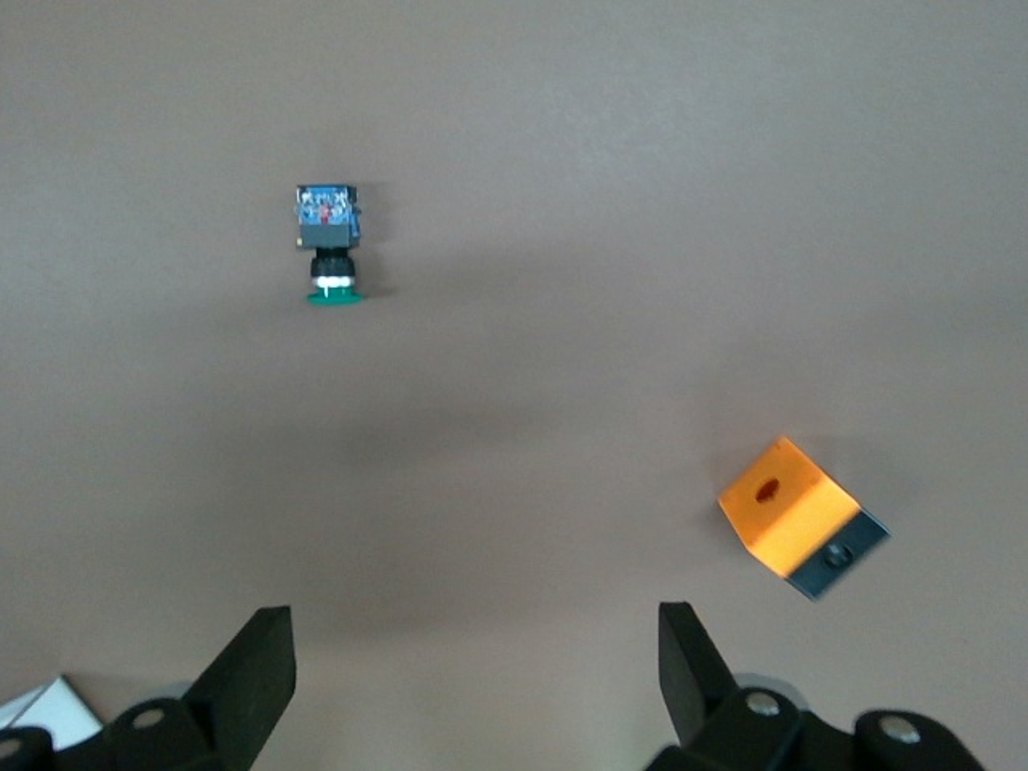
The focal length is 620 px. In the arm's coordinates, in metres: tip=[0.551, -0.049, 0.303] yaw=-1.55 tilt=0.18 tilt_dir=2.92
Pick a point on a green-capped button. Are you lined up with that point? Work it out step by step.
Green-capped button: at (330, 240)
Going straight down, the gripper lands at: (516, 352)
Offset right in the picture ≈ -0.120 m
Offset up in the picture ≈ 0.082 m
Picture right, in the arm's axes = (cos(yaw), sin(yaw)) = (cos(-1.55), sin(-1.55)) = (0.021, -1.000)
Picture up, in the arm's axes = (-sin(yaw), cos(yaw)) = (1.000, 0.021)
Move = offset right × picture right + offset up × picture up = -0.120 × (0.021, -1.000) + 0.082 × (1.000, 0.021) = (0.079, 0.122) m
Target = tip + move = (0.551, -0.049) + (0.079, 0.122) = (0.630, 0.073) m
Length of the move = √(0.079² + 0.122²) = 0.145 m
Lined up (within 0.02 m)? 0.145 ≥ 0.02, so no
